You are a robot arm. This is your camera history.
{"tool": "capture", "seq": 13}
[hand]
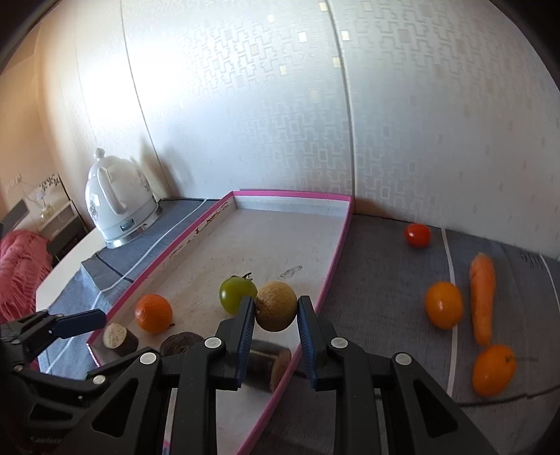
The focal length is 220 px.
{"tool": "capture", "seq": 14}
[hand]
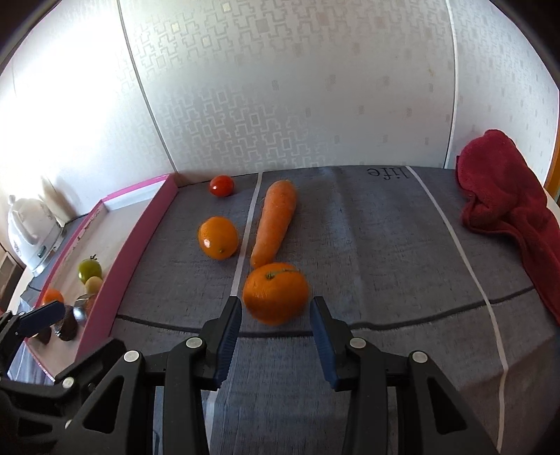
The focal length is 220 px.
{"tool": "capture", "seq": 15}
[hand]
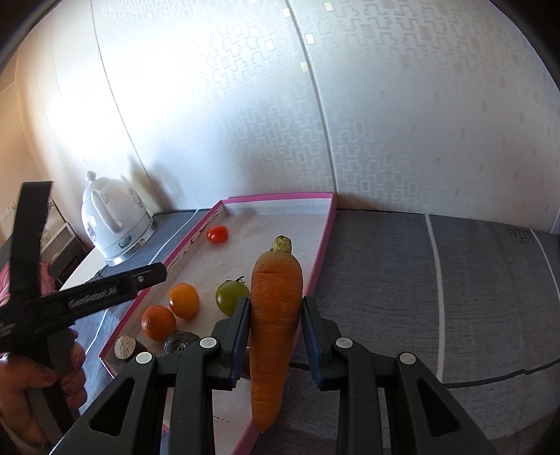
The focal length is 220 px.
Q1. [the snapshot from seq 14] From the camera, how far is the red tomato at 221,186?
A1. about 236 mm

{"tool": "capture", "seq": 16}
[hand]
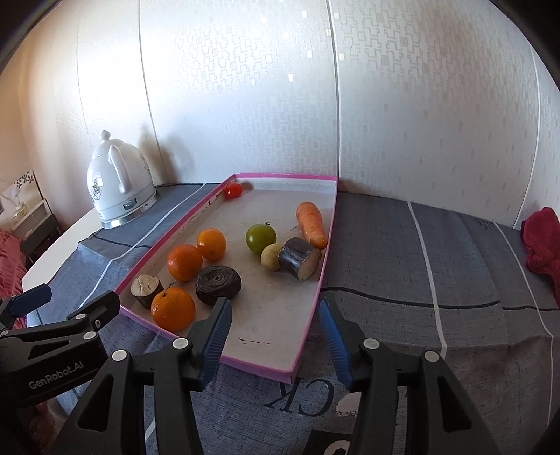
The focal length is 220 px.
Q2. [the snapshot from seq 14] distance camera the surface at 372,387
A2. about 52 mm

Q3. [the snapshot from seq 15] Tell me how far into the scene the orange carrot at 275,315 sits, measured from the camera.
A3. about 105 mm

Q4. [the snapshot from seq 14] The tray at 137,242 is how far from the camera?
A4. about 199 mm

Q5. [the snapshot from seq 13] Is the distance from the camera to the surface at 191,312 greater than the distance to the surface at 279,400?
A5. yes

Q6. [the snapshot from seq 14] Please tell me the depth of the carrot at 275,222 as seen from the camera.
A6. about 170 mm

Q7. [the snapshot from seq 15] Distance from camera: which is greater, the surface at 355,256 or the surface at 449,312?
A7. the surface at 355,256

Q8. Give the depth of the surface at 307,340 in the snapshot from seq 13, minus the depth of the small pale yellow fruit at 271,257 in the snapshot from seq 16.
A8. -120 mm

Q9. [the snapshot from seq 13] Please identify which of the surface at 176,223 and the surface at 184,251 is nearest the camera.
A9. the surface at 184,251

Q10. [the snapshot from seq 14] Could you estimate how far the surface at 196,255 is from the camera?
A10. about 191 mm

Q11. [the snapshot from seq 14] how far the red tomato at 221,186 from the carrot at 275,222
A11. about 103 mm

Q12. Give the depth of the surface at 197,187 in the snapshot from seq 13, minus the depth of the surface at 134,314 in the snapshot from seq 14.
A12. 234 mm

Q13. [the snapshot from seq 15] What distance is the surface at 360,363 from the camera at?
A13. about 65 mm

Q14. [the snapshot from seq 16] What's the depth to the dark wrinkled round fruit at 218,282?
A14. about 184 mm

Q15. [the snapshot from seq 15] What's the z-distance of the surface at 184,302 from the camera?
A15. about 198 mm

